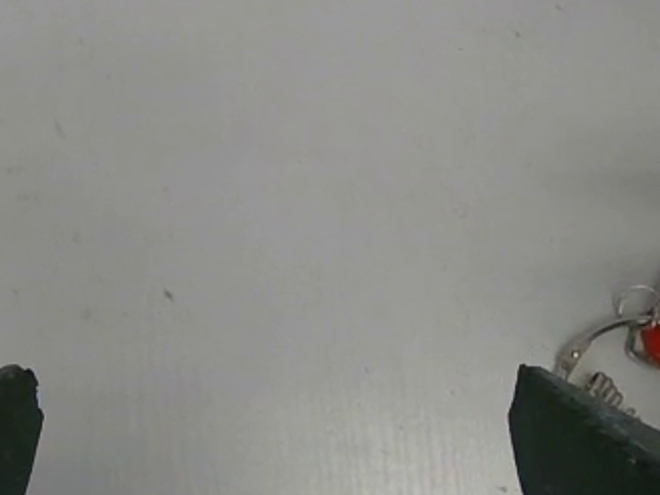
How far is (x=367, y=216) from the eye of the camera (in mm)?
354

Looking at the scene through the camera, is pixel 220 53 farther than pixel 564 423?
Yes

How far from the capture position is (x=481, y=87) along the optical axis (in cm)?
38.0

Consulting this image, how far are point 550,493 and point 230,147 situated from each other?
0.840ft

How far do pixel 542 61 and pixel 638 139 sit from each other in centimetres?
5.9

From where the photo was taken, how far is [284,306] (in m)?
0.338

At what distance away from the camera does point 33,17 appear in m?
0.361

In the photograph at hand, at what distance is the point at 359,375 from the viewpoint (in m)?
0.334

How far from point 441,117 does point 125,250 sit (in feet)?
0.514

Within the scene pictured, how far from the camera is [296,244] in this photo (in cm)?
34.6

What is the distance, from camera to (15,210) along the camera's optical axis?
33.4 centimetres

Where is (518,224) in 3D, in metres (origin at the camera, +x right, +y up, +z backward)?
(0.084, 0.010, -0.363)

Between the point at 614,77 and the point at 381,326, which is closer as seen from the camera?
the point at 381,326

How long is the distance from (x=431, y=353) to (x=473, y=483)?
0.186 ft

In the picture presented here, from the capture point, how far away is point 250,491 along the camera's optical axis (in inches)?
12.38

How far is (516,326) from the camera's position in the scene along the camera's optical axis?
0.349 meters

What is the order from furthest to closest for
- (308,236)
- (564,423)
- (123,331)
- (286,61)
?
(286,61), (308,236), (123,331), (564,423)

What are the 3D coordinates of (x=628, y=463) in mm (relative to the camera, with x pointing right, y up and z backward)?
(37, -27, -100)

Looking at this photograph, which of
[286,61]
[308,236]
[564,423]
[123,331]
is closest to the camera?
[564,423]

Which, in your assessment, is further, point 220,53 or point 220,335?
point 220,53

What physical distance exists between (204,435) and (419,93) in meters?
0.184

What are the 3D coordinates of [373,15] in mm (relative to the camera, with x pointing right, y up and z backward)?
(20, 111, -384)

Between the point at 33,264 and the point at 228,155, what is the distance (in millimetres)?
97
